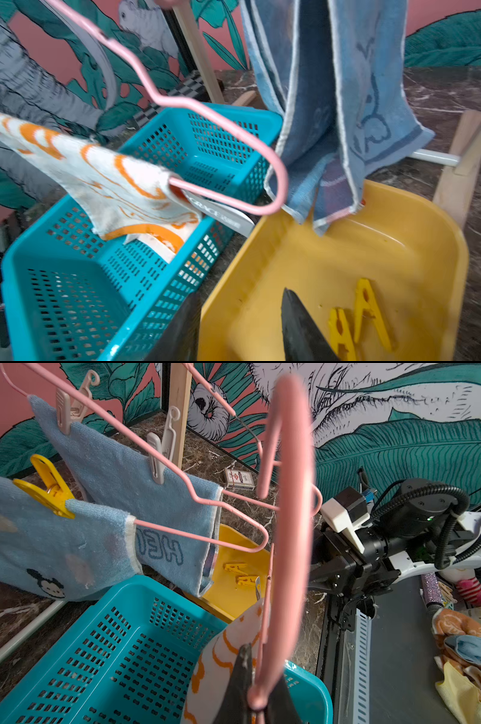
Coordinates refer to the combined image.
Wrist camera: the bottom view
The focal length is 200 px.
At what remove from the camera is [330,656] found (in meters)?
0.44

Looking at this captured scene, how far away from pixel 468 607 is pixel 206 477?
3.216 ft

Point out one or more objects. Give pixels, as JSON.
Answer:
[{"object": "tilted pink hanger", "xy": [294, 519]}]

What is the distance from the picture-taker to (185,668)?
348 mm

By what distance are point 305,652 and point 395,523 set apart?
300 mm

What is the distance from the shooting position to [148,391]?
64.6 centimetres

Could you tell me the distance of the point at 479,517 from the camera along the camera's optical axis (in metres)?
0.30

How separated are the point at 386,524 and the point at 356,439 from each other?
16.23 inches

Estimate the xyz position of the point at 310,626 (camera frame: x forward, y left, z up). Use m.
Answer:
(0.459, -0.163, -0.178)

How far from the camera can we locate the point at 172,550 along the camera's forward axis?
0.32 metres

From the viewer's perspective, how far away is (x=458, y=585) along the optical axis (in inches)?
26.93

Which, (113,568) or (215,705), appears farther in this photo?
(113,568)

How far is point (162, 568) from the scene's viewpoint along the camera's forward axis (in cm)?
33.5

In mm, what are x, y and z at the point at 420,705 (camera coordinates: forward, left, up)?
(438, -405, -340)

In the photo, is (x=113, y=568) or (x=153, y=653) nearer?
(x=113, y=568)

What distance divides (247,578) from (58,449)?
358 millimetres

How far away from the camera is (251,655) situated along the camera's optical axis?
93 mm

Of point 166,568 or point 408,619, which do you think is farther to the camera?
point 408,619
